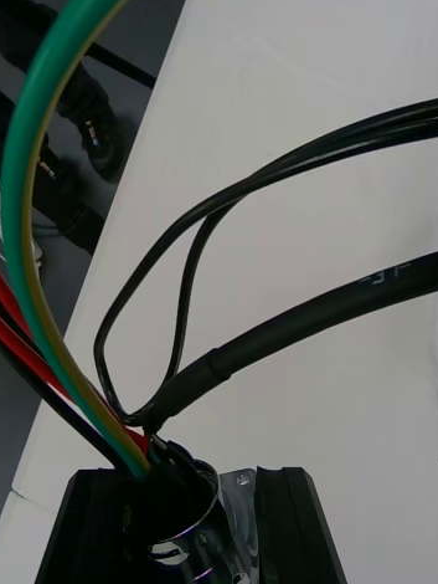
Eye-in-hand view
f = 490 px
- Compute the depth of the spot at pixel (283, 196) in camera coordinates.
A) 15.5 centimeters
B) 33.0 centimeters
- B
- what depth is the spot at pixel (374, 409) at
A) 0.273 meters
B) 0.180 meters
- A
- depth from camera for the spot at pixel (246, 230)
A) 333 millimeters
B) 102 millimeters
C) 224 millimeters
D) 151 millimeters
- A
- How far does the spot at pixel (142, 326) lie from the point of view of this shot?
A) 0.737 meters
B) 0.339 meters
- B
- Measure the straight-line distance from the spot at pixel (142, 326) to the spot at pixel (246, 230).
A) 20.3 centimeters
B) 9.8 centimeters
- B
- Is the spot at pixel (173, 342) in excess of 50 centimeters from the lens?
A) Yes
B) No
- B
